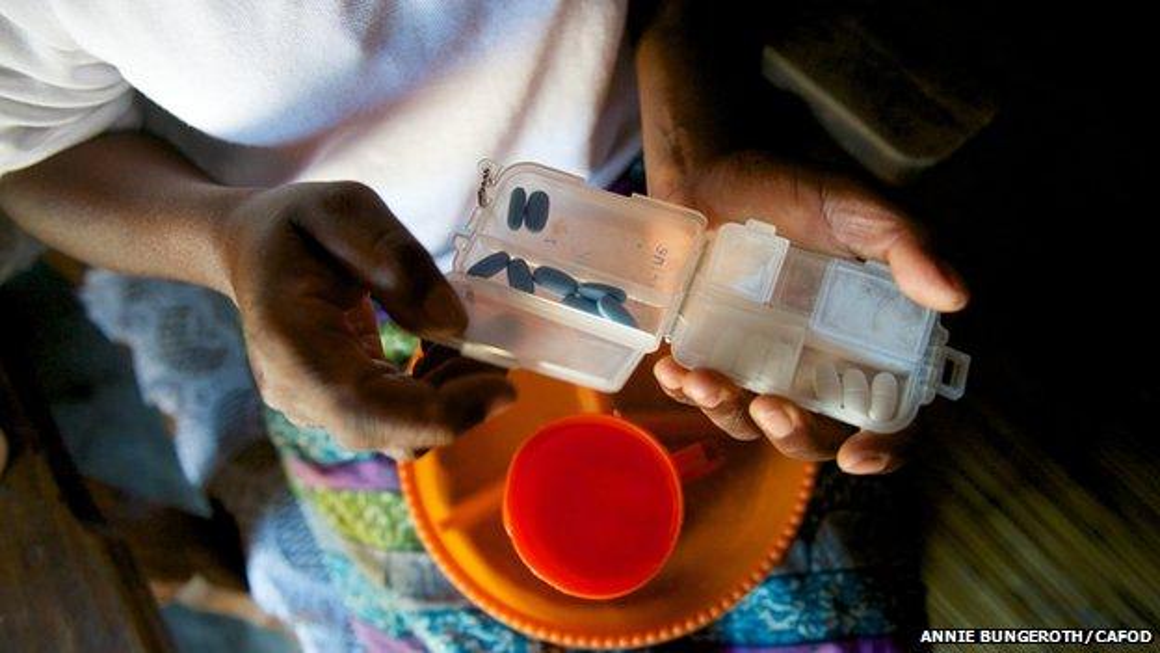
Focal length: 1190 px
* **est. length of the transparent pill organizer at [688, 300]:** 19.5 cm
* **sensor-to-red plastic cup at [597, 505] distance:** 50.3 cm
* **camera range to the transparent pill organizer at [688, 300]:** 44.6 cm
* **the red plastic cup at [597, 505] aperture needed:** 7.7 cm
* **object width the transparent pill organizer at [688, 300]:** 5.4 cm
